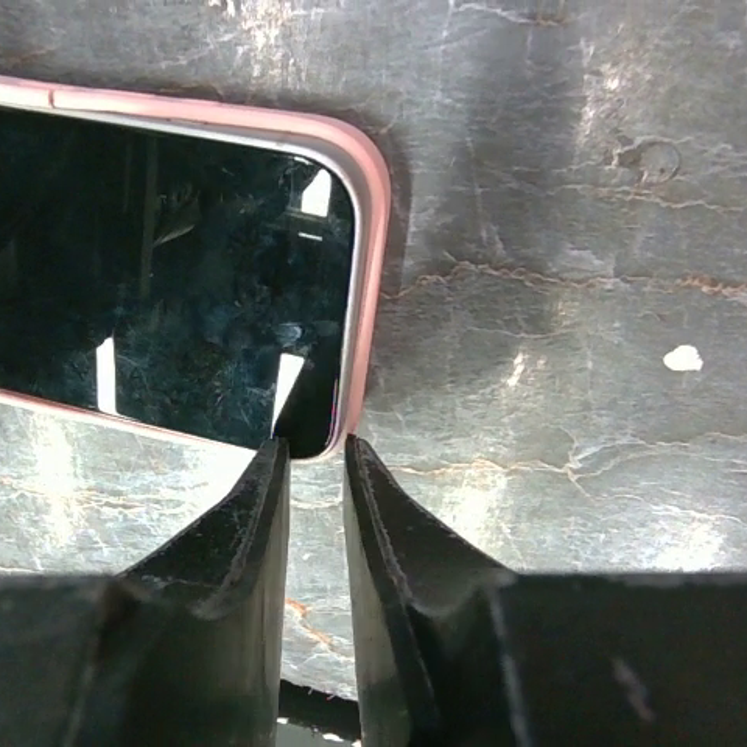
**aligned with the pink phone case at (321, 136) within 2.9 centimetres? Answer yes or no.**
no

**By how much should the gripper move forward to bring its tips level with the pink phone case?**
2.9 centimetres

